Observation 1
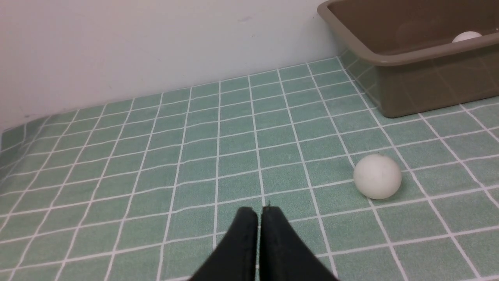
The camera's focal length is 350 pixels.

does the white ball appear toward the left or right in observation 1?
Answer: Right.
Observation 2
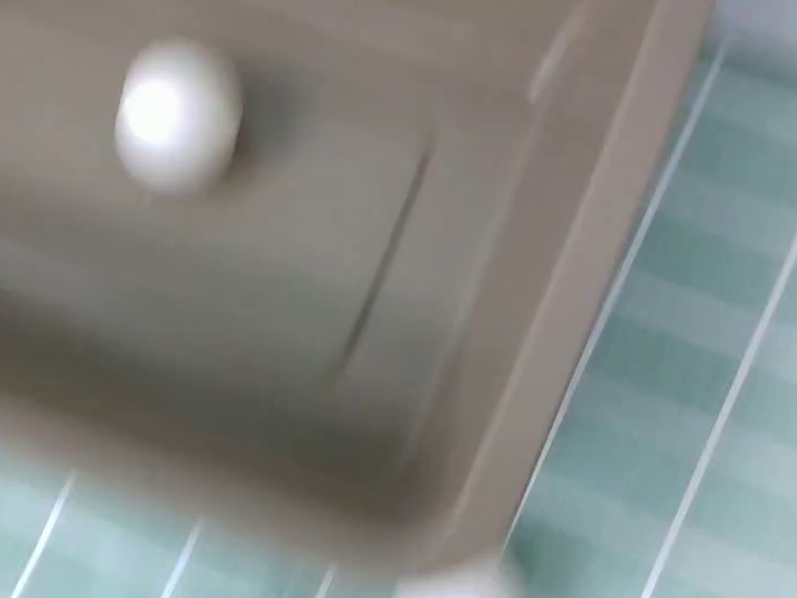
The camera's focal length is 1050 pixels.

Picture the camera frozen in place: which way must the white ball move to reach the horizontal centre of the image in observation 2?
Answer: Right.
